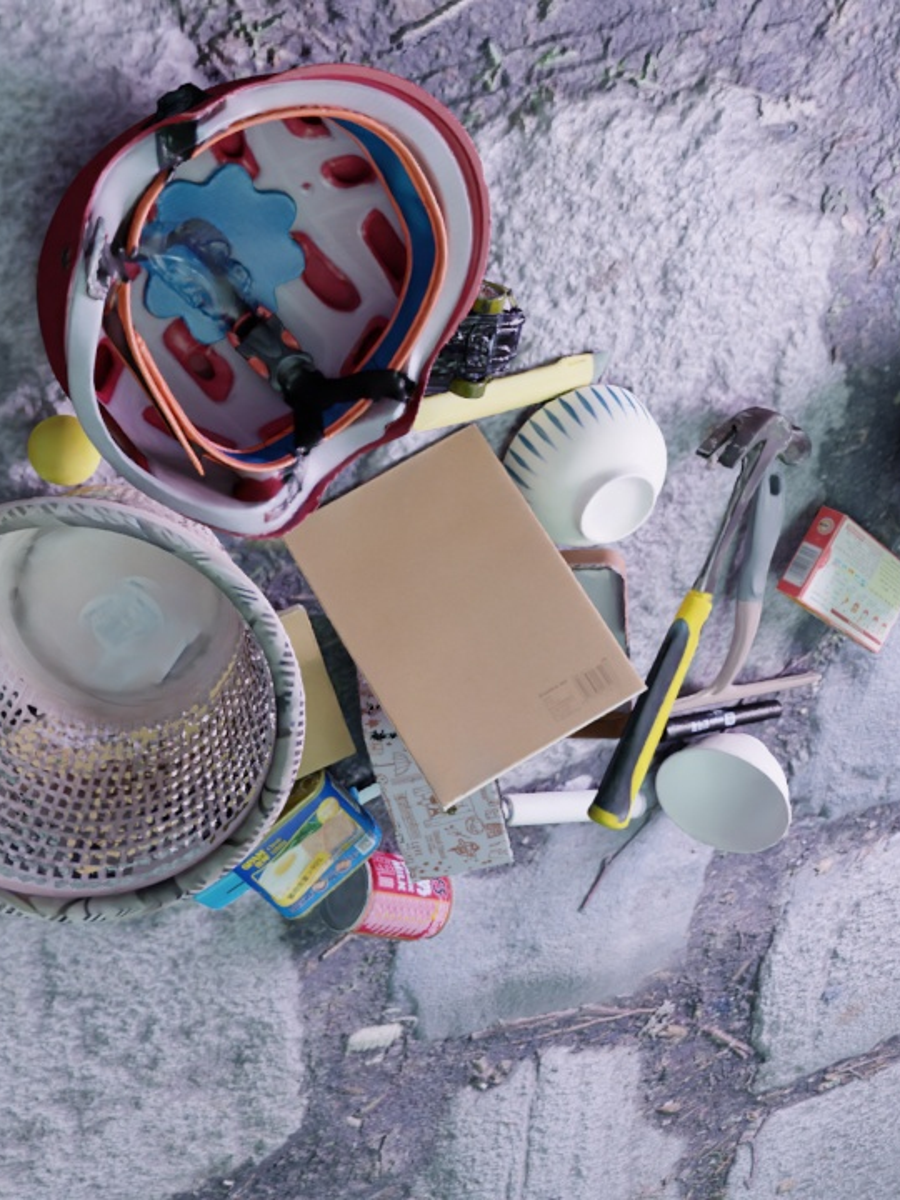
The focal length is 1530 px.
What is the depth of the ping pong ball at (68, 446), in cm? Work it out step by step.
Edge pixels: (39, 422), (81, 485)
Physical size across the line of sight ≈ 4.3 cm
Size in pixels = √((81 − 39)² + (485 − 422)²) = 76 px
Depth = focal length × physical size / size in pixels = 1530 × 4.3 / 76 = 86.6 cm
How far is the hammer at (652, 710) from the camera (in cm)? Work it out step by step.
Edge pixels: (779, 415), (587, 814)
Physical size across the line of sight ≈ 32.0 cm
Size in pixels = √((779 − 587)² + (814 − 415)²) = 443 px
Depth = focal length × physical size / size in pixels = 1530 × 32.0 / 443 = 110.5 cm
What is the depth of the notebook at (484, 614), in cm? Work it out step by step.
Edge pixels: (384, 469), (548, 748)
Physical size across the line of sight ≈ 20.5 cm
Size in pixels = √((548 − 384)² + (748 − 469)²) = 324 px
Depth = focal length × physical size / size in pixels = 1530 × 20.5 / 324 = 96.8 cm
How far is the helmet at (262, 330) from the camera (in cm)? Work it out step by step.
Edge pixels: (262, 76), (262, 537)
Physical size across the line of sight ≈ 23.9 cm
Size in pixels = 537 − 76 = 461 px
Depth = focal length × physical size / size in pixels = 1530 × 23.9 / 461 = 79.3 cm
